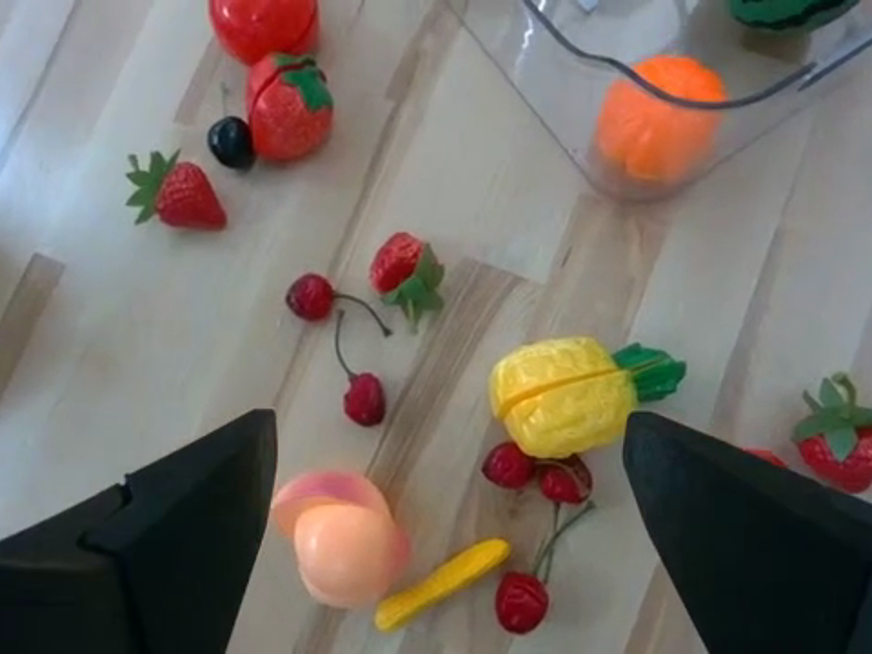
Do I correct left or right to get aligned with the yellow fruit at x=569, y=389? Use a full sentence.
The side of the gripper that the yellow fruit at x=569, y=389 is on is the right.
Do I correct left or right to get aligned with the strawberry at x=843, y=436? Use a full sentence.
The side of the gripper that the strawberry at x=843, y=436 is on is the right.
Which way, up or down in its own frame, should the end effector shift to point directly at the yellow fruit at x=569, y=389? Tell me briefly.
The gripper should go down.
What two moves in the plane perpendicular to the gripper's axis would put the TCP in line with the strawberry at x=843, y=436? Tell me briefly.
Move the gripper 15.8 cm right and 5.7 cm down.
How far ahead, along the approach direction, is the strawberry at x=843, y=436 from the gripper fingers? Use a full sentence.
To be level with the strawberry at x=843, y=436, the gripper must still advance 9.8 cm.
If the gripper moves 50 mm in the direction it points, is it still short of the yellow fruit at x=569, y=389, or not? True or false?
true
